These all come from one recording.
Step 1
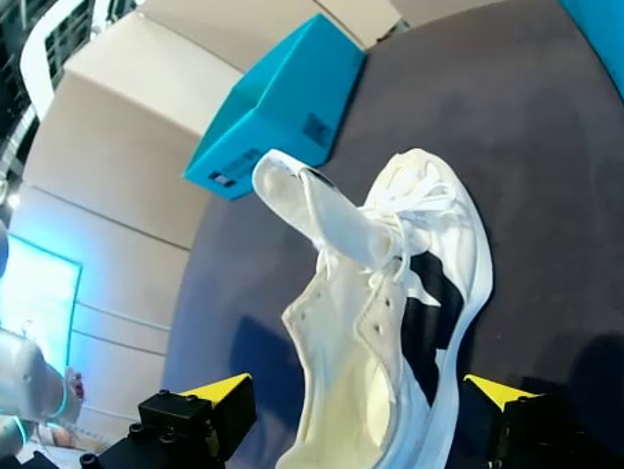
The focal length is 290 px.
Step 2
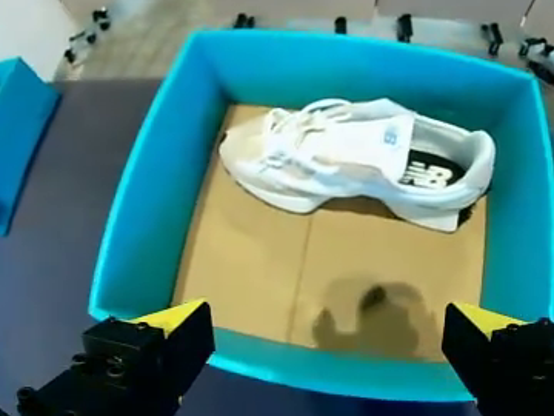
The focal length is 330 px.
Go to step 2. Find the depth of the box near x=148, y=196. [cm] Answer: 30.0
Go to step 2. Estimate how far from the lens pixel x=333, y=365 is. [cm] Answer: 25.4
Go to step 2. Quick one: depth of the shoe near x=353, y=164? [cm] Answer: 26.2
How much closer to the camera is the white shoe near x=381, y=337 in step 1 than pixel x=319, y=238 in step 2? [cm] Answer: 22.5
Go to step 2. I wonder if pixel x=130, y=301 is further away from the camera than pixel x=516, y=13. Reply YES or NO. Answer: NO
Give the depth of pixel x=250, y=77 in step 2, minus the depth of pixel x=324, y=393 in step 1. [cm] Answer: 21.3
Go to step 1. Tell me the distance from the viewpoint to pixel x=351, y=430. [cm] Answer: 14.0
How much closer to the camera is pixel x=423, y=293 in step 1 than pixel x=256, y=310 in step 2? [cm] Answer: 18.5
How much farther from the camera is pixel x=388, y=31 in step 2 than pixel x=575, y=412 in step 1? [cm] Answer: 127.1
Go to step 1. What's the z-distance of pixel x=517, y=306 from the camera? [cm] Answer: 16.9
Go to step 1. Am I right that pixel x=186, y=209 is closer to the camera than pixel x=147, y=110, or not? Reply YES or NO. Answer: NO
